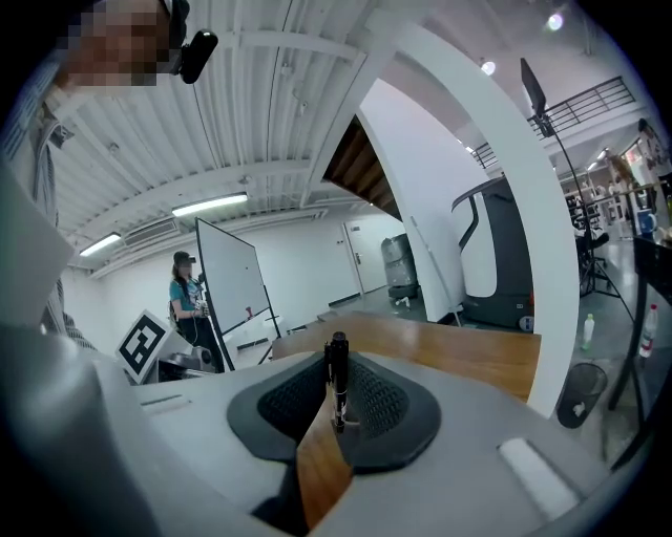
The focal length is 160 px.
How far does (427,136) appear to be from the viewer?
155.0 cm

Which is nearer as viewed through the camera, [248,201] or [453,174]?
[453,174]

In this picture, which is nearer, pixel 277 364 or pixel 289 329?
pixel 277 364

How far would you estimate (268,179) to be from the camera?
2.28 meters

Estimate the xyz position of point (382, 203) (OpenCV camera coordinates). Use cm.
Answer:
(85.7, -125.0, 278.1)

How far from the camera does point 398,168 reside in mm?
1205

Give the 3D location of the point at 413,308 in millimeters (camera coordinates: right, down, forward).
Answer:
(950, 479, 1839)

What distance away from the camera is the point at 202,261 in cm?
89.2

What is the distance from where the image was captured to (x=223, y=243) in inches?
48.68

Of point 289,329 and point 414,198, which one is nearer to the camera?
point 414,198

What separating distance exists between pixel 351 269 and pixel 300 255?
47.93 inches

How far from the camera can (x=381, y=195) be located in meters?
2.71

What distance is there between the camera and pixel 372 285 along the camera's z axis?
3.83 meters

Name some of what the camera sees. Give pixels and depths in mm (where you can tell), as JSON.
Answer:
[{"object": "person", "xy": [187, 288]}, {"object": "black pen", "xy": [336, 380], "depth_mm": 96}]

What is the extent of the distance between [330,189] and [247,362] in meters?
3.41

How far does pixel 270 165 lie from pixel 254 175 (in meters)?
0.28

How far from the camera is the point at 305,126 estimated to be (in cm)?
153.4

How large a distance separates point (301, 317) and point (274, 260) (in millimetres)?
1353
